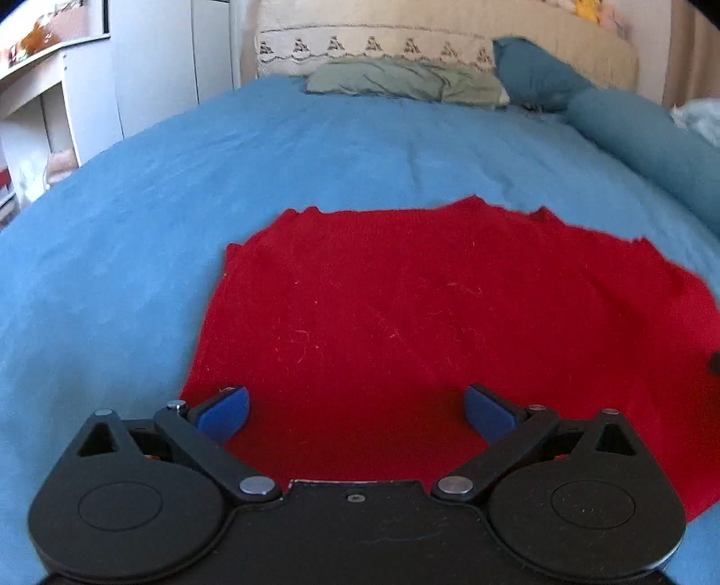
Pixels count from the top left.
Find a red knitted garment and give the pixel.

(428, 315)

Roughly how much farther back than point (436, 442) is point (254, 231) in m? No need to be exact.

0.11 meters

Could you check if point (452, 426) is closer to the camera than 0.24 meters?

yes

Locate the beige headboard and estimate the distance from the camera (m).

(450, 40), 0.99 meters

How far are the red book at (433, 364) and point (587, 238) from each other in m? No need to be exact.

The camera can't see the red book from here.

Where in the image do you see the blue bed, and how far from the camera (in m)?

(157, 202), 0.28 meters

